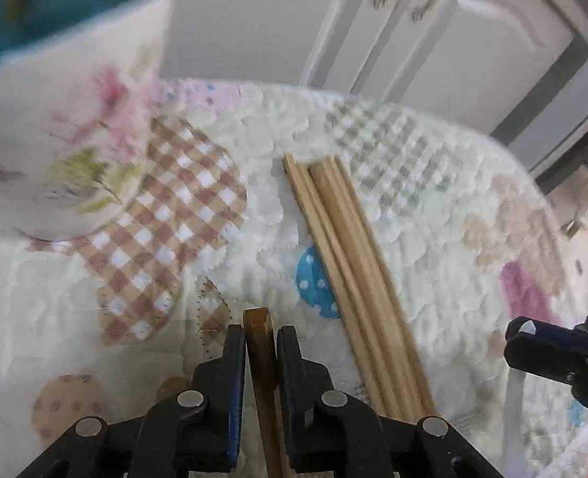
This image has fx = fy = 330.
Query: How far off is the surface at <494, 263> from the brown wooden fork handle at <263, 370>? Report lengths in cm. A rough figure will do. Say it as you would aloud.
Result: Twenty centimetres.
Query: Of the two, the surface at <457, 306> and the brown wooden fork handle at <263, 370>, which one is farther back?
Result: The surface at <457, 306>.
Query: Check whether the distance from the camera to the surface at <356, 169> exceeds 33 centimetres. Return a boolean.
Result: False
Query: Does the surface at <364, 63> or the surface at <176, 314> sit farther from the camera?
Result: The surface at <364, 63>.
Query: camera distance: the surface at <529, 163> less than the surface at <494, 263>? Return a boolean.
Result: False
Query: From where this photo was taken, how far away is the surface at <533, 191>? Report lengths in cm. A rough figure will do. Say it as you would aloud.
Result: Thirty-one centimetres.
Query: How far apart, point to point, are the surface at <533, 191> and the surface at <176, 314>? Report lengths in cm. A rough figure will do. Say it as you would aloud.
Result: Thirty-eight centimetres.
Query: Please give distance of the surface at <457, 306> from the surface at <356, 169>. Report lengths in cm. A rough figure will do. Say it as you would aloud.
Result: Eleven centimetres.
